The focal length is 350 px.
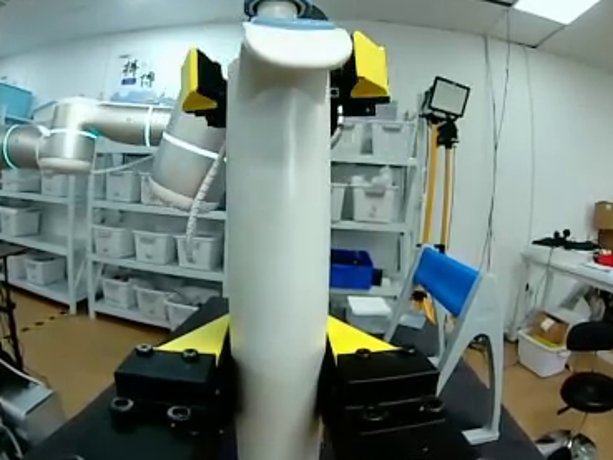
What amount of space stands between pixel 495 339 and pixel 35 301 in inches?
131.82

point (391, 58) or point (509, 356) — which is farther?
point (391, 58)

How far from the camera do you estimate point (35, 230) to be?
8.740 ft

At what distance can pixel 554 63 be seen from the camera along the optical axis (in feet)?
8.225

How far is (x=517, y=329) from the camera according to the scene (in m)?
2.511

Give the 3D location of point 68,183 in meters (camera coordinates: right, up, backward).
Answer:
(-1.889, 0.330, -2.315)

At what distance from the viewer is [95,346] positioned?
6.450ft

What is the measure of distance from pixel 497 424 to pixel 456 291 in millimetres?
229

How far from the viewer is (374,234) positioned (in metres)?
2.706

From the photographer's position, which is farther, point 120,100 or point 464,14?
point 120,100

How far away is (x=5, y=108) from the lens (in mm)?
2316

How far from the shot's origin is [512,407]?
5.165 feet

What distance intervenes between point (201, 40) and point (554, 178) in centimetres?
343.8

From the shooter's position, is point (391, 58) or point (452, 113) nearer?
point (452, 113)

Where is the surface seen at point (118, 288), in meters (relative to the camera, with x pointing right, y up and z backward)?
(-1.419, -0.477, -2.385)

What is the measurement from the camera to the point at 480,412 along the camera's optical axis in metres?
0.497

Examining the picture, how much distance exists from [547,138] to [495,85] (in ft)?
2.318
